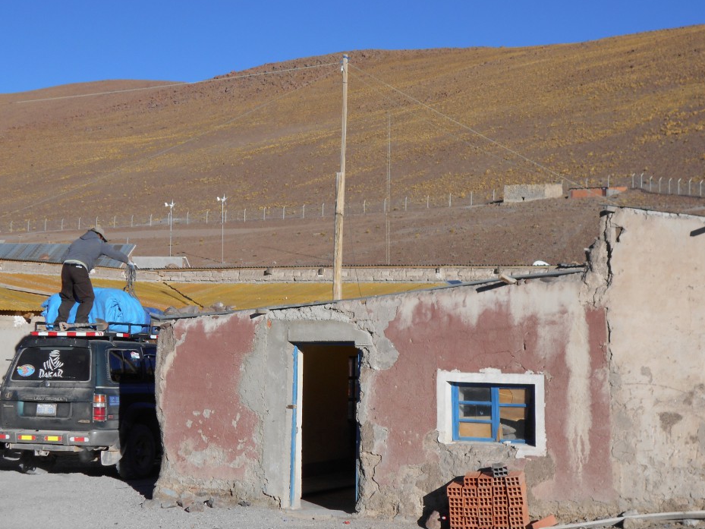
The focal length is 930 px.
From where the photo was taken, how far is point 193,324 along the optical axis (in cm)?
1239

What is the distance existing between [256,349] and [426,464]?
264cm

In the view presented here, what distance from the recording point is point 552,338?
10773 millimetres

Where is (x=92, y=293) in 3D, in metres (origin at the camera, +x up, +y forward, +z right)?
(-0.46, 14.78, -4.13)

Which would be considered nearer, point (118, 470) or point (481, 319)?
point (481, 319)

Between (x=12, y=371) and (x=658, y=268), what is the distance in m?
9.05

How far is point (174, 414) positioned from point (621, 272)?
6017 mm

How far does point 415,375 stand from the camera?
1119 centimetres

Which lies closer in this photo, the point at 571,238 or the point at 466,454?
the point at 466,454

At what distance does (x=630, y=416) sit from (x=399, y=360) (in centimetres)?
271

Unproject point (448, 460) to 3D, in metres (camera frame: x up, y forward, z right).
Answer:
(-2.29, 10.94, 1.12)

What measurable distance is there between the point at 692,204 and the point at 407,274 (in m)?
34.3

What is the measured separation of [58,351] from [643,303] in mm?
8160

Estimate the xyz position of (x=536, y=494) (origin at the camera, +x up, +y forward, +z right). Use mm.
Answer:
(-2609, 10636, 2092)

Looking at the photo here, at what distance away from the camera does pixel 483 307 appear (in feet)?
36.1

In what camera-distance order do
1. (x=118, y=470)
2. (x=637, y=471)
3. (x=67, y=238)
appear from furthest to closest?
(x=67, y=238)
(x=118, y=470)
(x=637, y=471)

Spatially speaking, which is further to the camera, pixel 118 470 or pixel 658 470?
pixel 118 470

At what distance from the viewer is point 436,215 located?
226 ft

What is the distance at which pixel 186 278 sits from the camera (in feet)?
110

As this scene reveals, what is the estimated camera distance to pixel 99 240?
15.0 meters

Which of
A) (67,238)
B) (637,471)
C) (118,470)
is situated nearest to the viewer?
(637,471)

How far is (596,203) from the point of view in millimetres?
62131

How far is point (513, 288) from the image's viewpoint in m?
10.9
